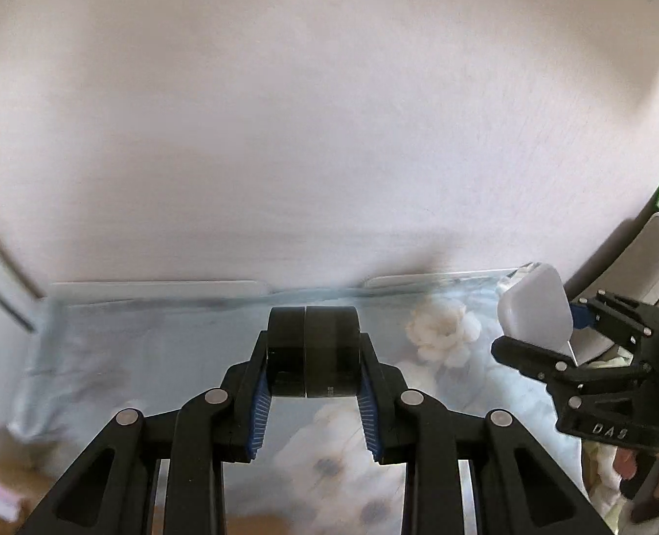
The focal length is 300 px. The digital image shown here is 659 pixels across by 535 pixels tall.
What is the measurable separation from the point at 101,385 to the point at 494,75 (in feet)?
1.552

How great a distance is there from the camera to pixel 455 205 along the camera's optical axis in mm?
252

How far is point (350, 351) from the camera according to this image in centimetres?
10.8

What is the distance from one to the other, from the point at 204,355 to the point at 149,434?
0.251 meters

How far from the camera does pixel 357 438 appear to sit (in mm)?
280

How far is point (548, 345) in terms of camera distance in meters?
0.174

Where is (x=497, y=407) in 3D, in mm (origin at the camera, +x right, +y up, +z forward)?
(206, -164, 291)

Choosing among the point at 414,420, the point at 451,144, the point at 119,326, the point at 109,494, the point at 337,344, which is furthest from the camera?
the point at 119,326

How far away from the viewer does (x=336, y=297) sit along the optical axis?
1.097ft

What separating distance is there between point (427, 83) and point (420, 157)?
2.26 inches

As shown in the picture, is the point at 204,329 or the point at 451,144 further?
the point at 204,329

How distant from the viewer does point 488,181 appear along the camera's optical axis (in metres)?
0.241

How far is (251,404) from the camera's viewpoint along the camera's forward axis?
76 mm

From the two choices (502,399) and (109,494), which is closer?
(109,494)

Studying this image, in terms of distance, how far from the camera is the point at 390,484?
0.246 metres

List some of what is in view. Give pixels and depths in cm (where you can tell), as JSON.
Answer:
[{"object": "pale pink wall", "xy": [315, 137]}, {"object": "pale blue floral cloth", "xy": [143, 357], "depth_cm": 27.5}, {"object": "brown cardboard box", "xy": [6, 484]}]

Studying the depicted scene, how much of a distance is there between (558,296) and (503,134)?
13.8cm

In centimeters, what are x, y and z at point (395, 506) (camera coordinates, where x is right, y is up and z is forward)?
(7.1, -24.2, 22.9)
